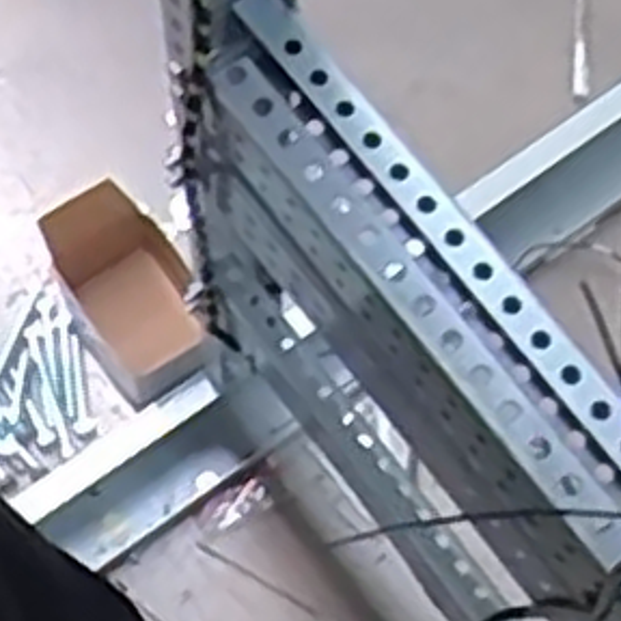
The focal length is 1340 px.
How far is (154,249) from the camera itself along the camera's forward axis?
1.183m

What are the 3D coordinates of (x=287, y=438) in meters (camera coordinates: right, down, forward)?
(-0.019, 0.110, 1.146)

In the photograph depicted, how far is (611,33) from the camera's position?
1.262 meters

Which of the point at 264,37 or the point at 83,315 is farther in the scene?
the point at 83,315

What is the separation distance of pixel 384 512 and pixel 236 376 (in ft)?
0.956

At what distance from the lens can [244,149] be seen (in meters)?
0.632

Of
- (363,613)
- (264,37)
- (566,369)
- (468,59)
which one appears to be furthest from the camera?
(468,59)

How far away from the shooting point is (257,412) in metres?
1.152

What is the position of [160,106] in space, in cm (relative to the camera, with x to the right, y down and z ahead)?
(-14.2, -19.3, 128.1)

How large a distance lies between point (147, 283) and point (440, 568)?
45.4cm

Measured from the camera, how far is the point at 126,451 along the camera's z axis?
3.819ft

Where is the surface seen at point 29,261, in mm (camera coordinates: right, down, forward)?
(-251, -43, 1201)

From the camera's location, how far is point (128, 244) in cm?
117.1

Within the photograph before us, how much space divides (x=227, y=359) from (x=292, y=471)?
12.4cm

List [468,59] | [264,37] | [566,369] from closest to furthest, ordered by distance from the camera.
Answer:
[566,369], [264,37], [468,59]

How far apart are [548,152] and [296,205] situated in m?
0.718

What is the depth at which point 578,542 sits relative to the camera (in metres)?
0.563

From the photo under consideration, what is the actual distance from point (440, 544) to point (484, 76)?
0.611 meters

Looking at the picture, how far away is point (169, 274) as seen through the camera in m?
1.184

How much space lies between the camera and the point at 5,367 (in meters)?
1.180

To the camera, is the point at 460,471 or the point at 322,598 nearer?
the point at 460,471

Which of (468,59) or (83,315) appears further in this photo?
(468,59)

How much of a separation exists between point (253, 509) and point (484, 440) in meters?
0.577
